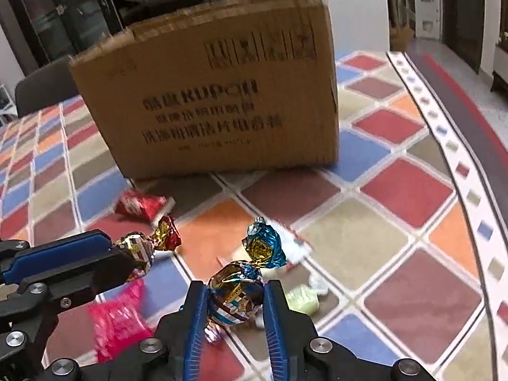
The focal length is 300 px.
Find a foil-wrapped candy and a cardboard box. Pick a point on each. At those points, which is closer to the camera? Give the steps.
Foil-wrapped candy: at (236, 284), depth ≈ 12.1 cm
Cardboard box: at (223, 86), depth ≈ 22.4 cm
Comparison: 12.1 < 22.4
Answer: foil-wrapped candy
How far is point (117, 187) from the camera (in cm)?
33.3
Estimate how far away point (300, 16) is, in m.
0.173
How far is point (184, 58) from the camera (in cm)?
20.9
